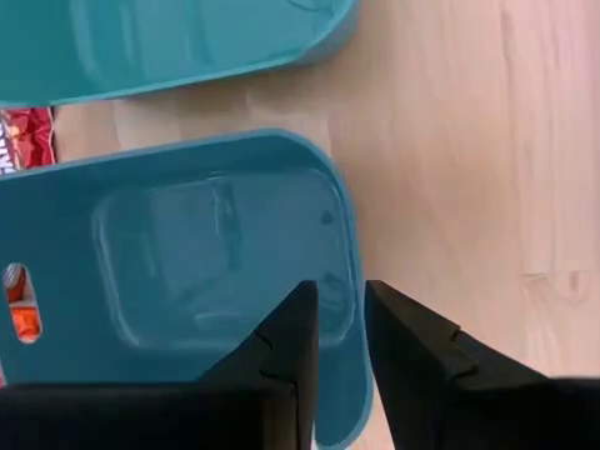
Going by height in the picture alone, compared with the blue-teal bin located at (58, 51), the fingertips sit lower.
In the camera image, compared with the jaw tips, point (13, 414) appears lower.
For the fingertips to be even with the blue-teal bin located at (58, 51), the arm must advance 162 millimeters.
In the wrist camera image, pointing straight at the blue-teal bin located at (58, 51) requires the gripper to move up.
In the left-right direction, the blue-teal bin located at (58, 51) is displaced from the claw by 155 millimeters to the left.
